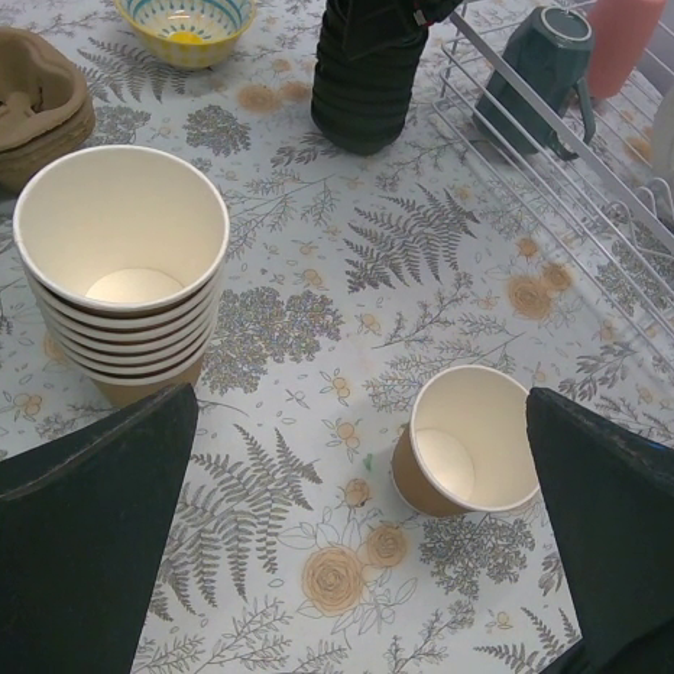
> With y measured downward from the top of the image, whose center has the higher y number, the dark mug at x=551, y=45 or the cup at x=460, y=457?
The cup
> Mirror this picture across its horizontal midline: is the dark mug at x=551, y=45 now right or left of centre?
Right
